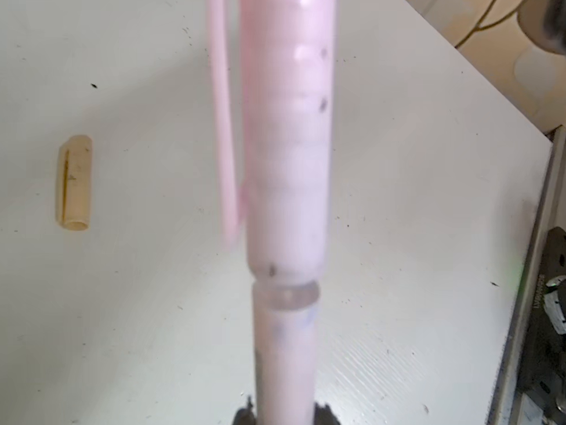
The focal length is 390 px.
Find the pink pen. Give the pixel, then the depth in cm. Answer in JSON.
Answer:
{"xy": [286, 345], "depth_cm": 6.6}

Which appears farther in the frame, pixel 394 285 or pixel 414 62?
pixel 414 62

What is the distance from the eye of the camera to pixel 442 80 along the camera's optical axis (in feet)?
1.561

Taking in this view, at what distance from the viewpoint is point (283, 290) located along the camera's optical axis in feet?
0.205

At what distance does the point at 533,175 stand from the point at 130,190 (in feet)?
1.508

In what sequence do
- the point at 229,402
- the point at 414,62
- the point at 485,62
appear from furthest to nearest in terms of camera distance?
the point at 485,62
the point at 414,62
the point at 229,402

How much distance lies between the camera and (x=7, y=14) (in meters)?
0.272

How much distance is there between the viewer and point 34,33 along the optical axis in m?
0.275

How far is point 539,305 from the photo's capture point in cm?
35.8

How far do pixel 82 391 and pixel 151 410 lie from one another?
1.40 inches

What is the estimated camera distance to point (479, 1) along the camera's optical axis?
0.539 meters

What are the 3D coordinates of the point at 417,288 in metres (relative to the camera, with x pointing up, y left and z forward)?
(-0.058, -0.111, 0.319)

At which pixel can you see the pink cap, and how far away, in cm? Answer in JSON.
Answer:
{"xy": [286, 74], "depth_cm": 5.1}

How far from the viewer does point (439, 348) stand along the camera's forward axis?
0.991ft

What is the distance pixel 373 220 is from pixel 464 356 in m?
0.123

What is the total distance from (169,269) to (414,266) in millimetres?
202

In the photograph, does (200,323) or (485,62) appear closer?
(200,323)

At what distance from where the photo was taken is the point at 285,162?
5.5 cm

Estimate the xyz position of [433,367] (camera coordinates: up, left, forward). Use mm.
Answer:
(-109, -114, 293)
